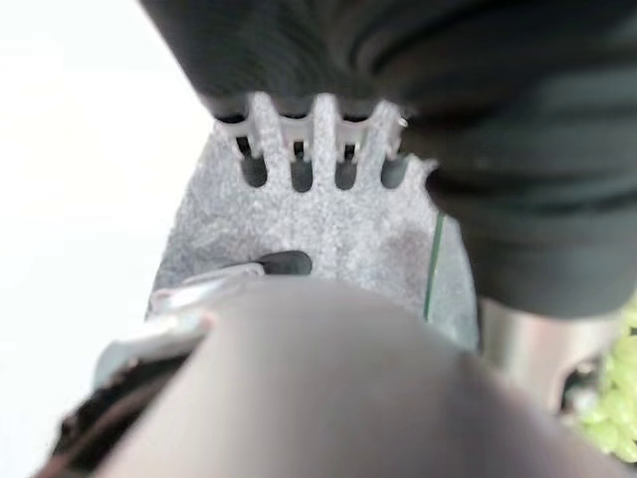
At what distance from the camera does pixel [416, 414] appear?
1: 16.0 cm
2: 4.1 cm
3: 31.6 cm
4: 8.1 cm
4
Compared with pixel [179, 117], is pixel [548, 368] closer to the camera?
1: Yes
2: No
1
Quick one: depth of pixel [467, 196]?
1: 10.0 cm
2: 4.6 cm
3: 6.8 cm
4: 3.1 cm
3
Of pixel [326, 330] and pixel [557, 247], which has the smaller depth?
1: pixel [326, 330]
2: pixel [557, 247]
2
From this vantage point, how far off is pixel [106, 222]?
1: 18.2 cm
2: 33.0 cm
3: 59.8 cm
3
